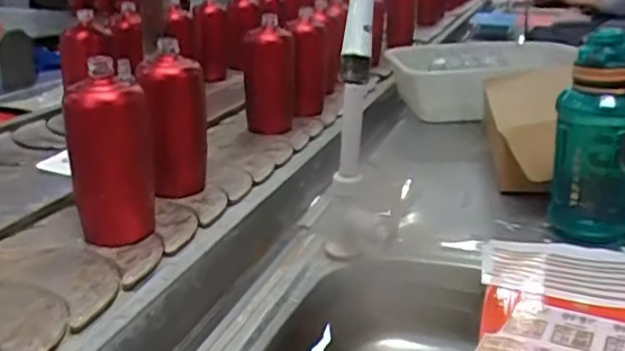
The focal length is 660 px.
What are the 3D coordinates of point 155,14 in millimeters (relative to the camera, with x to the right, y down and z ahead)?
(-227, -234, 952)

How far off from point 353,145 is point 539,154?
0.410 metres

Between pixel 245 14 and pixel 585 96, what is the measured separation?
0.902m

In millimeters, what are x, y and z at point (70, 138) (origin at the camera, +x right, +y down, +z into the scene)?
(-246, -37, 666)

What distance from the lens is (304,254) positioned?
2.396ft

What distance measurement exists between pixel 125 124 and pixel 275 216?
0.835 ft

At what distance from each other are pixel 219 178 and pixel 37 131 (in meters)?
0.340

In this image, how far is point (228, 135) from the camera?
1071 mm

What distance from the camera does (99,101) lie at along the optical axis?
25.42 inches

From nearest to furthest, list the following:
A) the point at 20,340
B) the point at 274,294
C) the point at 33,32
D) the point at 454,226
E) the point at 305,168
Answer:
1. the point at 20,340
2. the point at 274,294
3. the point at 454,226
4. the point at 305,168
5. the point at 33,32

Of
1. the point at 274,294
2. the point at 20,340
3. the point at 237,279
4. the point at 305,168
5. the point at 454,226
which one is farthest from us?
the point at 305,168

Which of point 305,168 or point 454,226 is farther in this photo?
point 305,168

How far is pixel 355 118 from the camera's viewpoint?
68.1cm

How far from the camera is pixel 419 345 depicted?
672 millimetres

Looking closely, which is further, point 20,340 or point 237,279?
point 237,279

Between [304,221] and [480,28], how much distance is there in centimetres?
161.9

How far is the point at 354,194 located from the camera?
711 millimetres

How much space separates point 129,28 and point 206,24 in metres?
0.283

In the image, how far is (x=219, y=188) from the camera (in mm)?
841

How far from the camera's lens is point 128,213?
693 millimetres

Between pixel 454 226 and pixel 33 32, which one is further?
pixel 33 32

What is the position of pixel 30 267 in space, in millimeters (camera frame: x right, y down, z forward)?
(-275, 89, 641)

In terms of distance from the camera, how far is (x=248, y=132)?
1.091 m
